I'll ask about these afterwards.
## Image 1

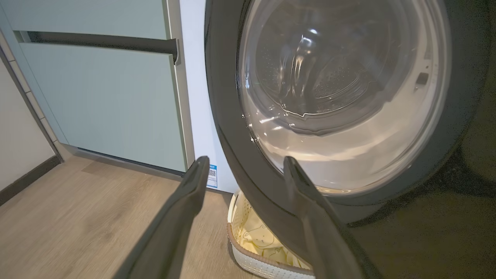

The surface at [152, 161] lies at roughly 25.9 inches from the camera.
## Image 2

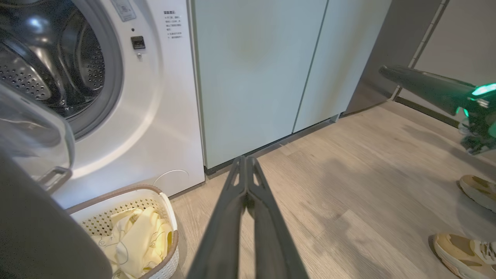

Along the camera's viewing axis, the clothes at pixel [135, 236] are 16.1 inches out.
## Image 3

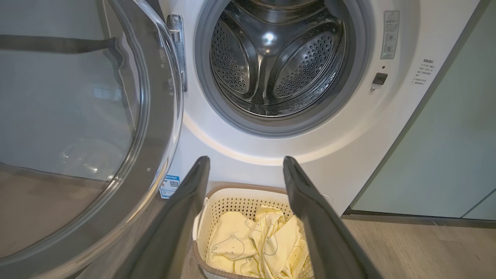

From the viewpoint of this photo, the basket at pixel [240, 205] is 21.8 inches away.
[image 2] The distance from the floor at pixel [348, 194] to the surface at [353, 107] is 24.4 inches.
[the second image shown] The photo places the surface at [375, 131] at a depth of 41.5 inches.
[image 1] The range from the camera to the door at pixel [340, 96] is 16.0 inches.
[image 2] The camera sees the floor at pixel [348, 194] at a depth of 27.9 inches.
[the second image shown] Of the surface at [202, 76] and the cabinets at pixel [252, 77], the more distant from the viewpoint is the cabinets at pixel [252, 77].
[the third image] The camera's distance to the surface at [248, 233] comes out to 19.2 inches.
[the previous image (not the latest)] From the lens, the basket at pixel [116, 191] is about 18.6 inches away.
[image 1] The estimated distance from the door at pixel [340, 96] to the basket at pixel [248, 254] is 15.3 inches.
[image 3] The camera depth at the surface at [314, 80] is 15.0 inches.
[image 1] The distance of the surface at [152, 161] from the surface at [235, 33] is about 20.3 inches.
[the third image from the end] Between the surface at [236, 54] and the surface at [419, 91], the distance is 14.6 inches.
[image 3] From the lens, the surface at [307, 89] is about 15.5 inches away.
